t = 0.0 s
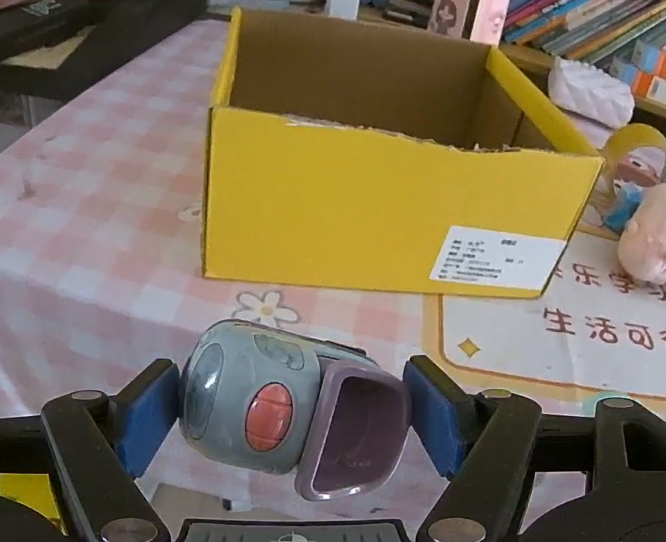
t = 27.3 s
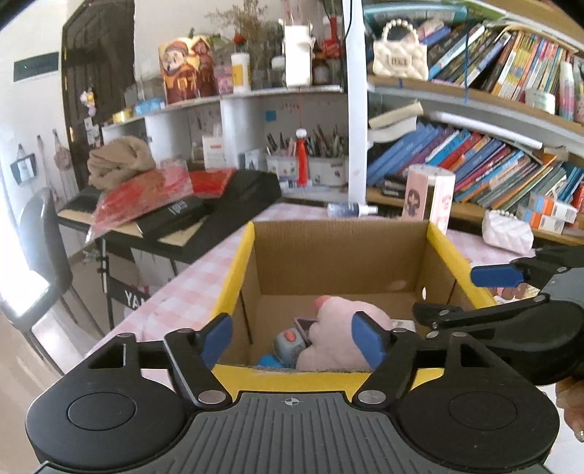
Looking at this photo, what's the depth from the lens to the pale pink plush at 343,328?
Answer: The depth is 0.229 m.
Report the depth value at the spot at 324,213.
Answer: It's roughly 0.649 m from the lens.
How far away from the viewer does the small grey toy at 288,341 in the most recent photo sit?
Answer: Somewhere near 0.272 m.
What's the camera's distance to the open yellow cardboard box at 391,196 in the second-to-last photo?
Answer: It's roughly 0.322 m from the lens.
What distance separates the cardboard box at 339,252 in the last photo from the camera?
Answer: 0.353 m, roughly.
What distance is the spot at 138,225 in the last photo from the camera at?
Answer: It's about 0.542 m away.
